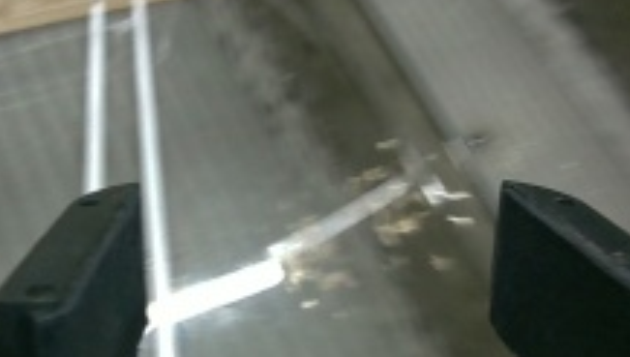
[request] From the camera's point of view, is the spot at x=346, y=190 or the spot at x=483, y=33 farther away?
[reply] The spot at x=483, y=33
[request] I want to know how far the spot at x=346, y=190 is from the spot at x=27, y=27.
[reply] 158 mm
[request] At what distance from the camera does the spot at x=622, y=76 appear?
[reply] 334 mm
